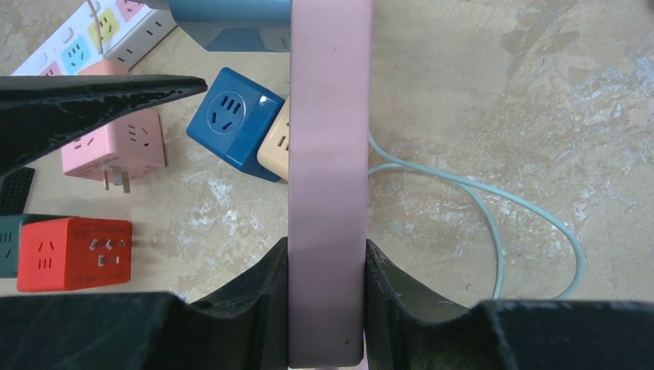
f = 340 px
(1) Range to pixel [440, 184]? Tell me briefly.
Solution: Roughly 24 cm.
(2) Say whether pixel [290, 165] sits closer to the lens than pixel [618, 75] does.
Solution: yes
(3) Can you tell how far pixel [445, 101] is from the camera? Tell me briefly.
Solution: Somewhere near 25 cm.
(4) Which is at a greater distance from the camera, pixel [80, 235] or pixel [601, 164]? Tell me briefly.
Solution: Pixel [80, 235] is the more distant one.
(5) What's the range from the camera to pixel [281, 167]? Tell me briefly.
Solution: The camera is 22 cm from pixel [281, 167].
